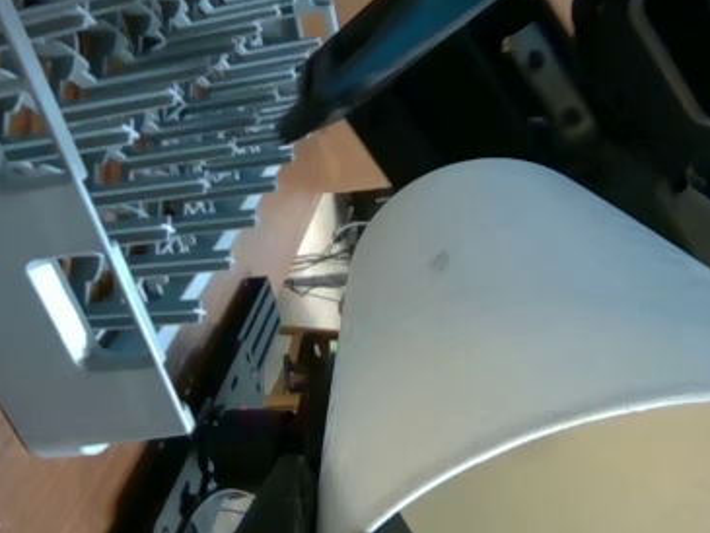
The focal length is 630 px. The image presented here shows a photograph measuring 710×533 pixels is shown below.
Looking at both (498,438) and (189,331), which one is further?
(189,331)

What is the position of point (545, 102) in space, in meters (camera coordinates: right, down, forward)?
(0.054, -0.047, 0.182)

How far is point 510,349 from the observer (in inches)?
2.80

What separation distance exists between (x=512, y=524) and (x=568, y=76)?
12.1 centimetres

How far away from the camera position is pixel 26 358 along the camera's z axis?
0.954 feet

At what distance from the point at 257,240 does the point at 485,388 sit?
617mm

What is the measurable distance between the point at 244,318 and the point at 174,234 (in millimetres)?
173

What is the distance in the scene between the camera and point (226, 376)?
535 millimetres

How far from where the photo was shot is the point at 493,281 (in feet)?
0.279

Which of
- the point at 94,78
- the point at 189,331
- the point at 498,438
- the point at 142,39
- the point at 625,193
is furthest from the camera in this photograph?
the point at 189,331

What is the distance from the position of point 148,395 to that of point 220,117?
0.282 meters

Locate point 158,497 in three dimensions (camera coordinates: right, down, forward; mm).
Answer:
(-132, 155, 415)

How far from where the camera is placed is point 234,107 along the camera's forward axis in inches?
20.59

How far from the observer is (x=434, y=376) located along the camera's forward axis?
0.241ft

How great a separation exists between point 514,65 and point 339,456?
0.142 metres

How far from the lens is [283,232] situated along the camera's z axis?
758 millimetres

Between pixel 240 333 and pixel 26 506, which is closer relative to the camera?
pixel 26 506

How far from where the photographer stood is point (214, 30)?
1.724 ft

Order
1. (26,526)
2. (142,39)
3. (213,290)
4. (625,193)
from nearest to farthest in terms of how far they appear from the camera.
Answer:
(625,193)
(26,526)
(142,39)
(213,290)

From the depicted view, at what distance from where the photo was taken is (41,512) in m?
0.335

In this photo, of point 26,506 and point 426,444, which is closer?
point 426,444

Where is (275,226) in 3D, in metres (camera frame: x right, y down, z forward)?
(-0.093, -0.046, 0.729)
